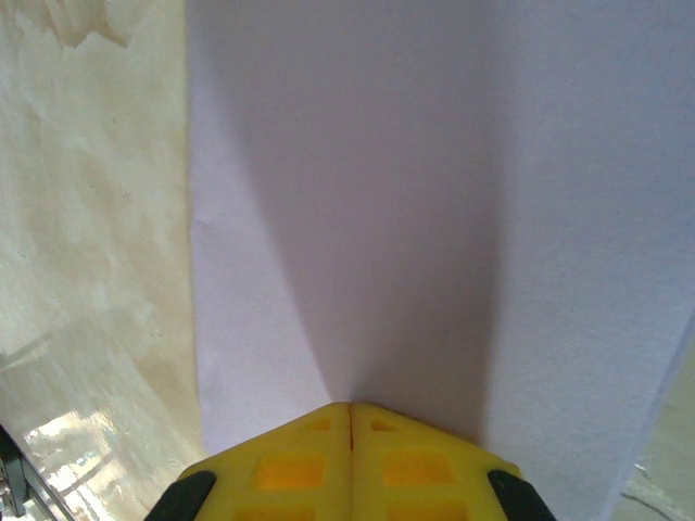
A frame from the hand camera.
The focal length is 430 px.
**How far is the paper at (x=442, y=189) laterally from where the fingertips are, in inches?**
Right: 0.6 in

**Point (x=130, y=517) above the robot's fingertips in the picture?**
No

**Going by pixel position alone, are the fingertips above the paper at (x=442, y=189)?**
No

